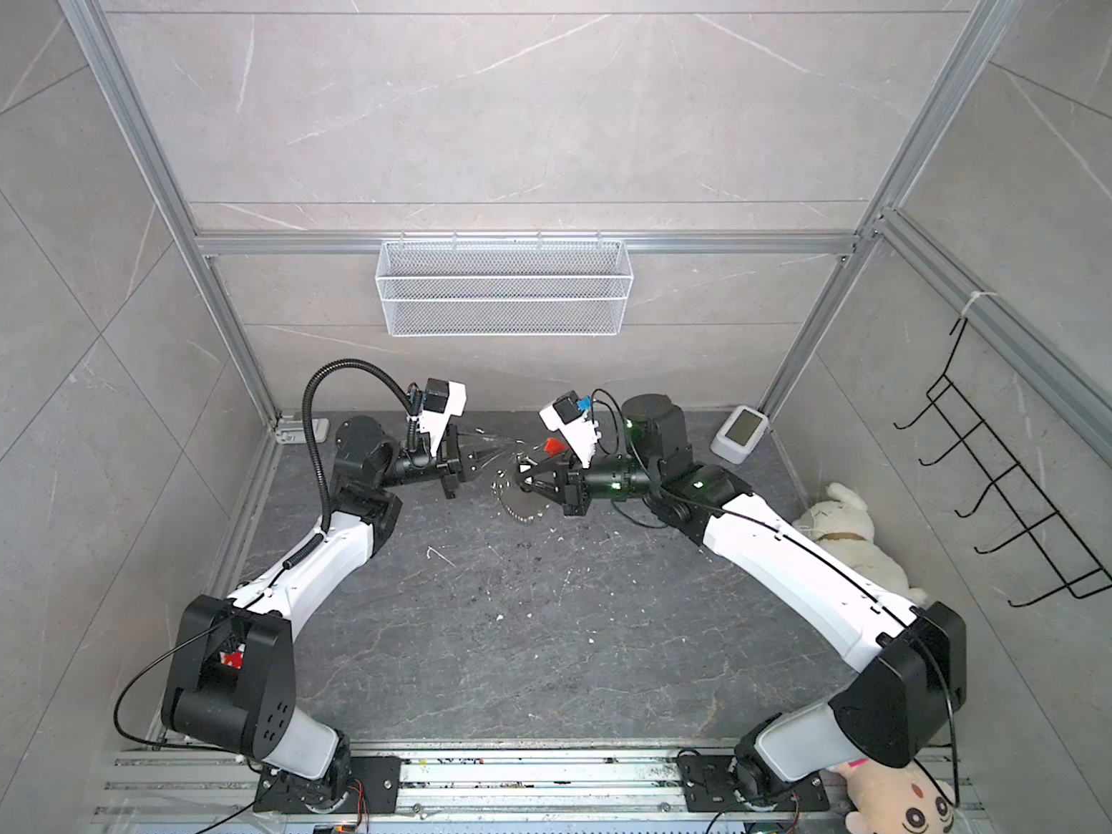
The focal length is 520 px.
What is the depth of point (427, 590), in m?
0.949
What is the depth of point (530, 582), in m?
0.958
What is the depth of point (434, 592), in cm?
94.9
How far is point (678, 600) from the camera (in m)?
0.939
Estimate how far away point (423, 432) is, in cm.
65.4
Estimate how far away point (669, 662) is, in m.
0.869
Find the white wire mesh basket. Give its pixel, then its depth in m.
(421, 293), 0.963 m
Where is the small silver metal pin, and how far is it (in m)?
(430, 548), 1.002 m
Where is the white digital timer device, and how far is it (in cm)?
(735, 442), 112.4 cm
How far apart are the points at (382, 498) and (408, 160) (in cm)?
56.4
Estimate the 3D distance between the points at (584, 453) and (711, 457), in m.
0.626
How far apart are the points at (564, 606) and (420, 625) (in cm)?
25.7
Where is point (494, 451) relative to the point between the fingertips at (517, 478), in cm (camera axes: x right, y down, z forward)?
-3.3, -3.7, -2.5
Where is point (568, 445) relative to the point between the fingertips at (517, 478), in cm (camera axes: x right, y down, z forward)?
6.0, -4.4, -7.2
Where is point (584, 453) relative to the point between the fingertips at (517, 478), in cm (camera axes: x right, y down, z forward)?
8.0, -3.4, -6.9
